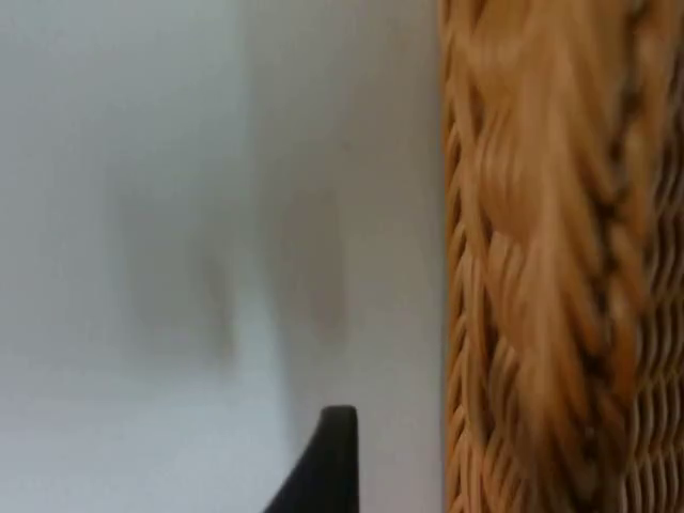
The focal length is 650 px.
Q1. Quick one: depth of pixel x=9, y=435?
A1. Somewhere near 5.2 in.

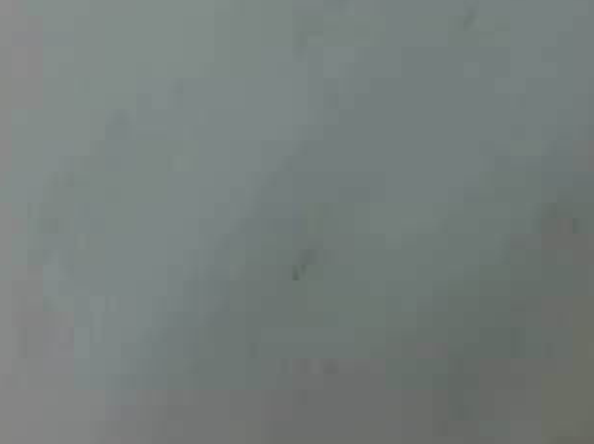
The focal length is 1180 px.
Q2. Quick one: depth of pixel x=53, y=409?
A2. Somewhere near 6.8 in.

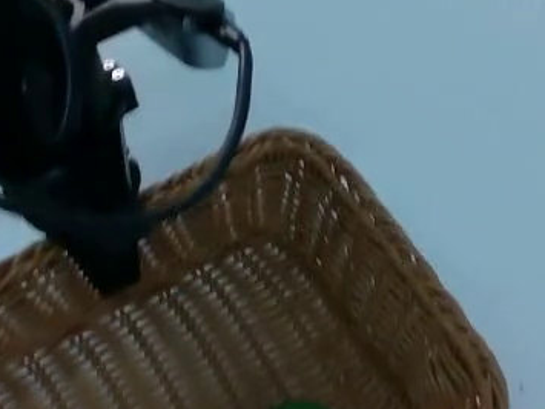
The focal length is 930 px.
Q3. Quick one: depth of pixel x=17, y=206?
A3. Somewhere near 15.5 in.

